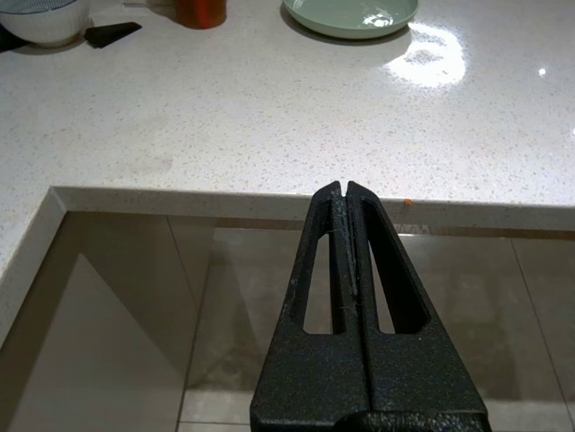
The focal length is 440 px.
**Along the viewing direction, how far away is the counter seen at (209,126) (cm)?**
approximately 48.9 centimetres

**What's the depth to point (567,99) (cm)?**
approximately 53.4 centimetres

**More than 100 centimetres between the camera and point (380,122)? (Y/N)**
N

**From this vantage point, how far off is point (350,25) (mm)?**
approximately 638 millimetres

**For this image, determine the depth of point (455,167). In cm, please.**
approximately 45.3 centimetres

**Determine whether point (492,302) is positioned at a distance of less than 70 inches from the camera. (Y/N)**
Y

